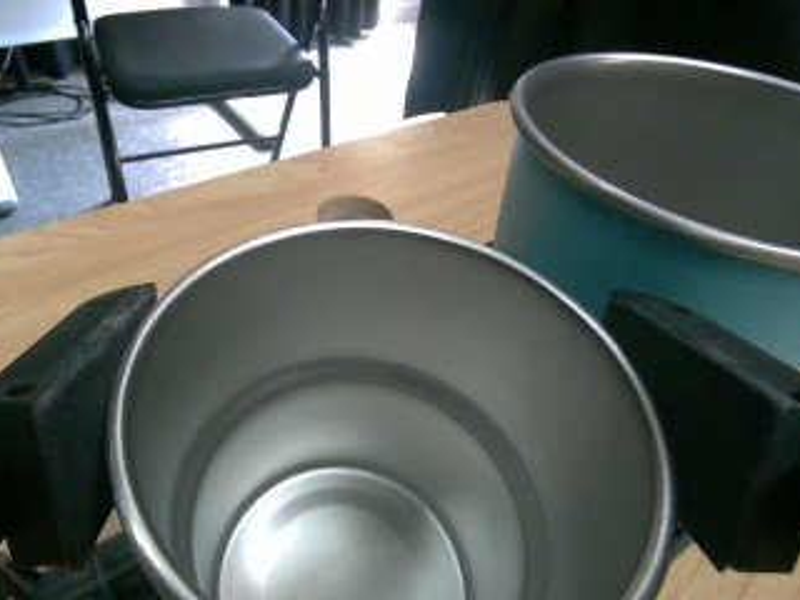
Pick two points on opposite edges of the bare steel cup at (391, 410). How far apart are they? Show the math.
Physical span ≈ 6.9 cm
Edge pixels: (113, 410), (651, 410)
Span in pixels = 651 - 113 = 538 px
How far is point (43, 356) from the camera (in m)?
0.07
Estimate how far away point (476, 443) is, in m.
0.10
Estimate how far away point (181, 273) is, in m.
0.30
